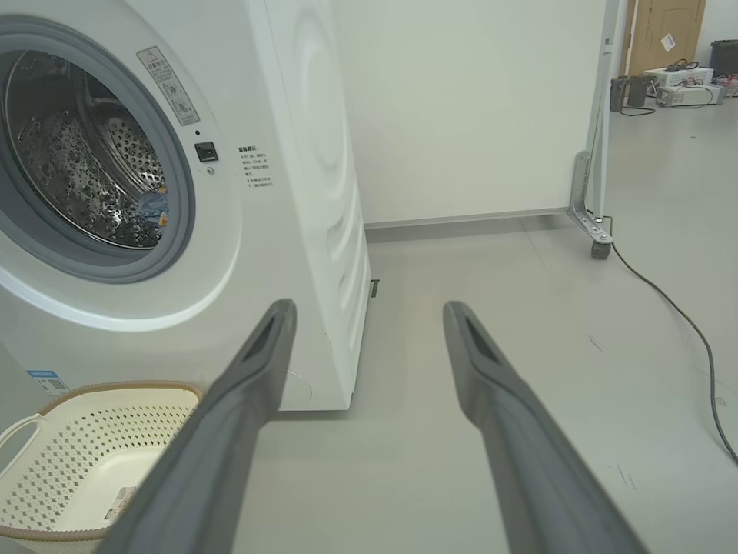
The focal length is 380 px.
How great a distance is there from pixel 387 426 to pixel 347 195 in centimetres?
42.6

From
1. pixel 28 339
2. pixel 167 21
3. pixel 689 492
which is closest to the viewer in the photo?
pixel 167 21

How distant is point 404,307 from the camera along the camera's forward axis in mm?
923

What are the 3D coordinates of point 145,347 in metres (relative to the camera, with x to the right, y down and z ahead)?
(-0.347, 0.108, 0.567)

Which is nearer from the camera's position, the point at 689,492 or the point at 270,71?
the point at 270,71

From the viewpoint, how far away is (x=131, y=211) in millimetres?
639

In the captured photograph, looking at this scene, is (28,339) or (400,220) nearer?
(28,339)

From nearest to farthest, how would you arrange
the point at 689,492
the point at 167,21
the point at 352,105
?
the point at 167,21, the point at 689,492, the point at 352,105

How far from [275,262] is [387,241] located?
788 millimetres

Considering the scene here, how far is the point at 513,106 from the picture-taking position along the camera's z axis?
952 millimetres

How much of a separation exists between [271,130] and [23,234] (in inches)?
15.97

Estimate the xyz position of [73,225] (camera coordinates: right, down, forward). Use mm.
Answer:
(-462, -81, 576)

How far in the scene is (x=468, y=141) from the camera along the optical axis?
3.259 feet

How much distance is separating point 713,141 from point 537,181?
50.42 inches

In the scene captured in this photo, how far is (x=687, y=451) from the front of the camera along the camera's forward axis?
534 millimetres

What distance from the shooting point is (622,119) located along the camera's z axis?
2.215 metres

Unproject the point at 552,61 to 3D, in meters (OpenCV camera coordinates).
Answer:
(0.412, -0.485, 0.902)

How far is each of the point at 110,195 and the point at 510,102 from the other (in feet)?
2.906

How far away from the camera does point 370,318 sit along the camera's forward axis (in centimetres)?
89.0

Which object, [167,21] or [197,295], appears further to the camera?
[197,295]

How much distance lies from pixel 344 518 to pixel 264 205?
0.430 metres

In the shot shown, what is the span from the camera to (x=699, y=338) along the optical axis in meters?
0.723

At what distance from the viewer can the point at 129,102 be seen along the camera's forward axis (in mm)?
401
